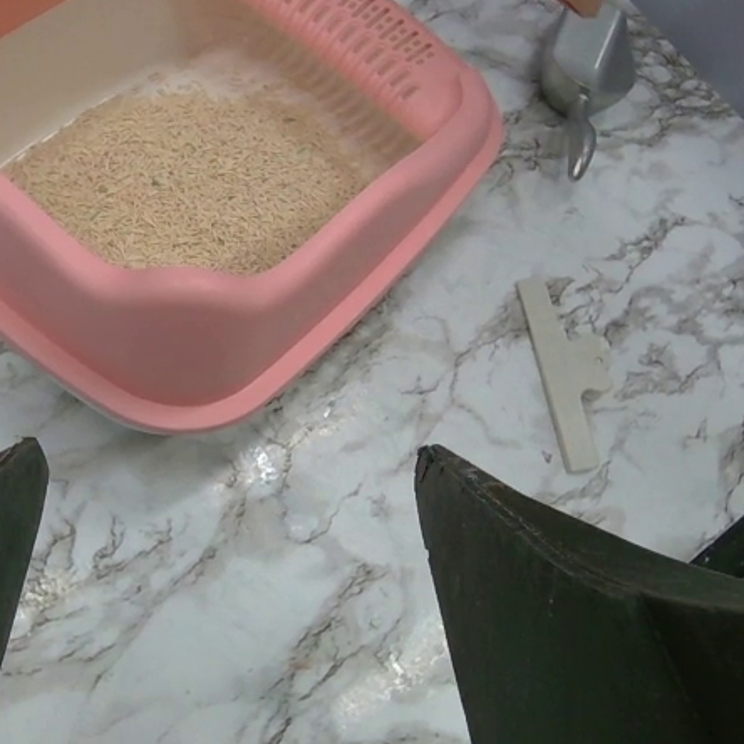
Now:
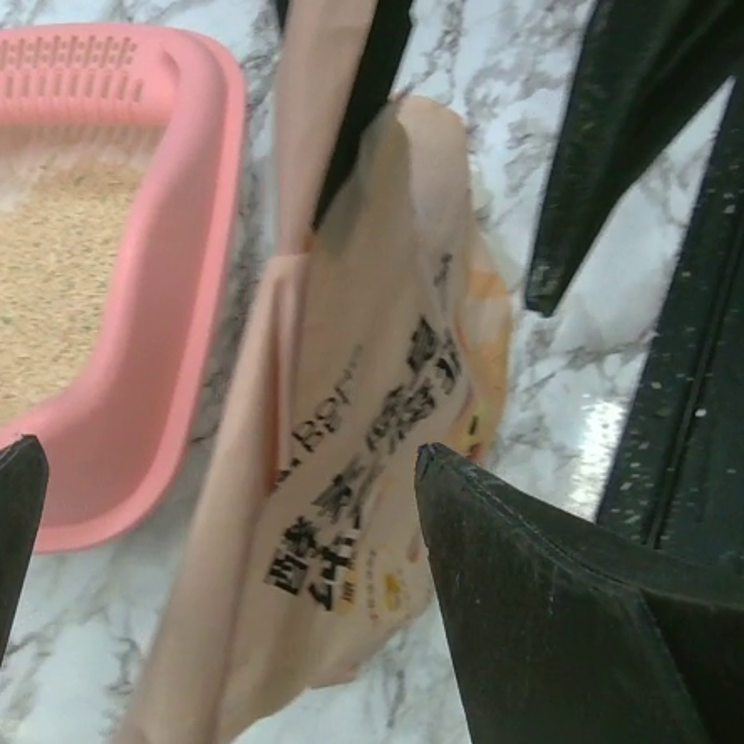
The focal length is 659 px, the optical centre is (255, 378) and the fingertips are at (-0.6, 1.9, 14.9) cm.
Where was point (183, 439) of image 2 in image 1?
[266, 399]
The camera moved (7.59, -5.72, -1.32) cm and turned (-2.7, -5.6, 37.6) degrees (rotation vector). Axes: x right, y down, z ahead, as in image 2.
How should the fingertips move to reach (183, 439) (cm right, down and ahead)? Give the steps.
Match in image 1: (266, 399)
Lens distortion: small
With the camera's turn undone = (266, 399) rotated by (2.7, 5.6, -37.6) degrees = (327, 338)
Shift in x = 327 - 183 = 144 px
Pixels from centre = 327 - 255 = 72 px
Depth = (focal length · move right - pixels from centre · move ahead) / shift = (659 · 7.59 - 72 · (-1.32)) / 144 = (5001.81 - (-95.04)) / 144 = 5096.85 / 144 = 35.4 cm
Right of the camera = (x - centre x) · depth / focal length = (183 - 255) · 35.4 / 659 = -3.9 cm
Down from the camera = (y - centre y) · depth / focal length = (439 - 378) · 35.4 / 659 = 3.3 cm
From the fingertips = (right, down, depth) - fingertips = (-3.9, 3.3, 35.4) - (-0.6, 1.9, 14.9) = (-3.3, 1.4, 20.5) cm
If I closed now, would that point be between the fingertips? no
